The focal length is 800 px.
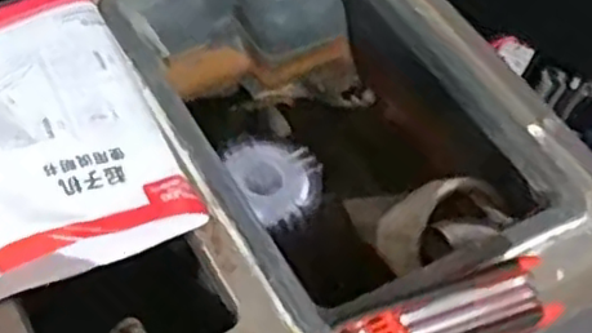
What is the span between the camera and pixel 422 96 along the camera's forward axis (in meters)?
0.701

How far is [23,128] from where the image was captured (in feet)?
1.509

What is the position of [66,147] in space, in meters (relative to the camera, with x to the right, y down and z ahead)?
(-0.136, -0.011, 0.461)

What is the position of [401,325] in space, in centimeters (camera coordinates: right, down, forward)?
(5.5, 8.4, 42.7)

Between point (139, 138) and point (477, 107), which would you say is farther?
point (477, 107)

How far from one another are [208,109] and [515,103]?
0.265 metres

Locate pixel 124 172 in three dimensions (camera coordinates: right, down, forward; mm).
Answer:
(-102, 3, 463)

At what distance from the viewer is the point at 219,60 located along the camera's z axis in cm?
68.9

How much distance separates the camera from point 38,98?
0.483 m

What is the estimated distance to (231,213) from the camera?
481 millimetres

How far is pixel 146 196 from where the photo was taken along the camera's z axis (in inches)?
18.09

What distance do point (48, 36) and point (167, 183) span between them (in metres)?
0.135

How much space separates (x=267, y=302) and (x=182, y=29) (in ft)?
0.974

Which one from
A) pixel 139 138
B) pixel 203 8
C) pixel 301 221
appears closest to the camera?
pixel 139 138

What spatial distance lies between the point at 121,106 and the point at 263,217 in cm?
12.9

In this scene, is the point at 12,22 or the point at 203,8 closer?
the point at 12,22

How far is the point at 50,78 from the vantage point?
490mm

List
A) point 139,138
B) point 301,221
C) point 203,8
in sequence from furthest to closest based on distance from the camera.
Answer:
point 203,8
point 301,221
point 139,138

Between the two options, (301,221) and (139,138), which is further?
(301,221)

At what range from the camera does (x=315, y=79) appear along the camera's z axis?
830 mm

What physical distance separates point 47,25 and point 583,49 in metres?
0.749

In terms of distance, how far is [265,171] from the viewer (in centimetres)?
56.7

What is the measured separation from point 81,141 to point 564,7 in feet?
2.477
